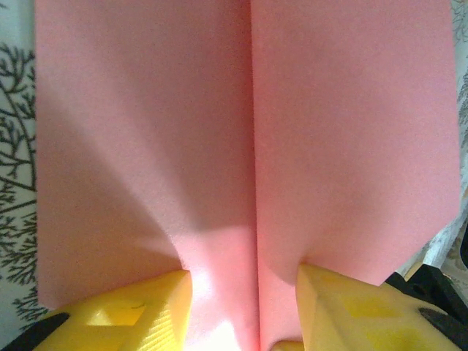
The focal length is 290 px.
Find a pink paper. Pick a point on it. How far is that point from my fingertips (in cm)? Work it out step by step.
Where the fingertips would meet: pixel (242, 280), depth ≈ 9.4 cm
Pink paper: pixel (145, 134), depth ≈ 6.6 cm
Forward = object depth - fingertip depth = 6.6 - 9.4 = -2.8 cm
Right of the fingertips ≈ -2.3 cm
Down from the fingertips ≈ -4.4 cm
Straight-line distance = sqrt(forward^2 + right^2 + down^2) = sqrt((-2.8)^2 + (-2.3)^2 + (-4.4)^2) = 5.7 cm
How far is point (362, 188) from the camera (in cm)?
10.5
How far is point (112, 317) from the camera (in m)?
0.07
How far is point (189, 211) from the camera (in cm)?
8.0
